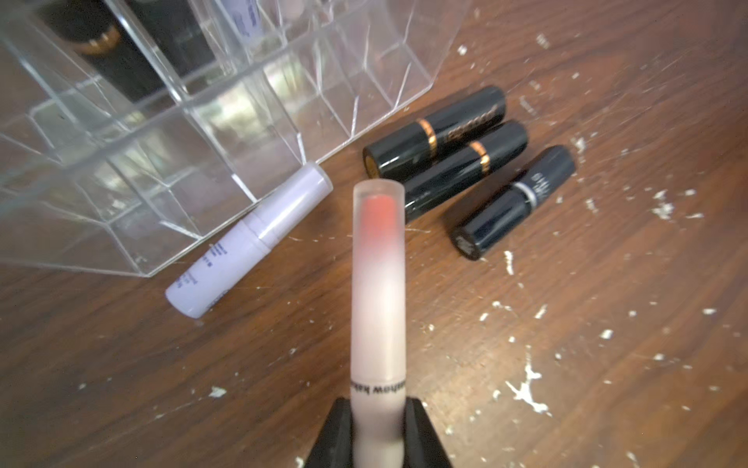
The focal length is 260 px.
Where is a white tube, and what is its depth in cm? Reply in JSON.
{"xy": [250, 239], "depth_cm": 11.4}
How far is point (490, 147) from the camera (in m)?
0.136
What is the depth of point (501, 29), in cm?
17.3
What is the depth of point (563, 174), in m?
0.144
